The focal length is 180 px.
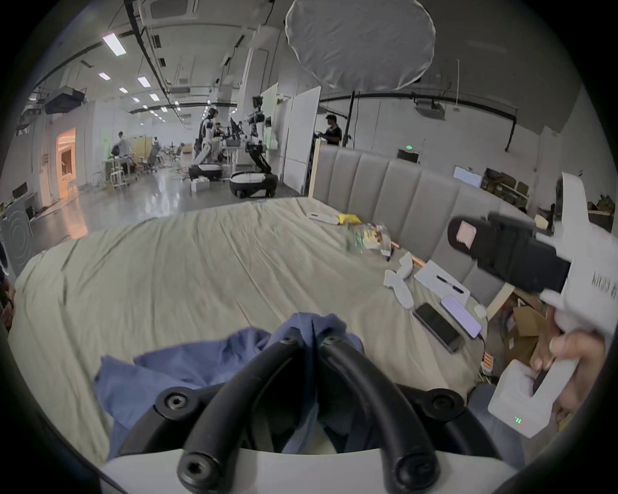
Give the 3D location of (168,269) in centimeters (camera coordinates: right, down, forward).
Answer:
(-38.9, 6.1, 41.1)

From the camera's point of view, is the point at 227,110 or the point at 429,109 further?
the point at 227,110

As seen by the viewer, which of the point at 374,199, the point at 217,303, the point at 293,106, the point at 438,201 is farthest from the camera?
the point at 293,106

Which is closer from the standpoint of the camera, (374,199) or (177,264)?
(177,264)

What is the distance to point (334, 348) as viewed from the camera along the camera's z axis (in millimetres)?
79

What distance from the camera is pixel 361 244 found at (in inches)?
26.72

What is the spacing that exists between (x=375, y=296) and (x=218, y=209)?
2.599ft

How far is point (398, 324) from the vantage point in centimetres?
38.0

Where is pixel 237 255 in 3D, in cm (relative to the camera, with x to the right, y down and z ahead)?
(-21.4, 2.3, 52.5)

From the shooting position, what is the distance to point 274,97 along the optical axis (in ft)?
9.282

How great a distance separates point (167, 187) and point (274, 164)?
235.3 centimetres

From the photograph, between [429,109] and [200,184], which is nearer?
[200,184]

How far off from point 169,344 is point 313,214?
2.542 ft

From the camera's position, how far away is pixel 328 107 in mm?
7534

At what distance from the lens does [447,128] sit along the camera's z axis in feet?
13.527

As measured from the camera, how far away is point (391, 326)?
1.228 feet

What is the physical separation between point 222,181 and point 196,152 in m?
0.967

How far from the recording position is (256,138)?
84.11 inches

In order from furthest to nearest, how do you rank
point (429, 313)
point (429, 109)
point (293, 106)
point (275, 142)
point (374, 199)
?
point (429, 109)
point (275, 142)
point (293, 106)
point (374, 199)
point (429, 313)

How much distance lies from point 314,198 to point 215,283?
0.871 m

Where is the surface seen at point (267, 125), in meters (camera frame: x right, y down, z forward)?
(-0.583, -1.721, 2.169)

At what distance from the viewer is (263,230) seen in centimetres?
68.5

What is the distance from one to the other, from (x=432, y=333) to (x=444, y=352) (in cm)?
6.0
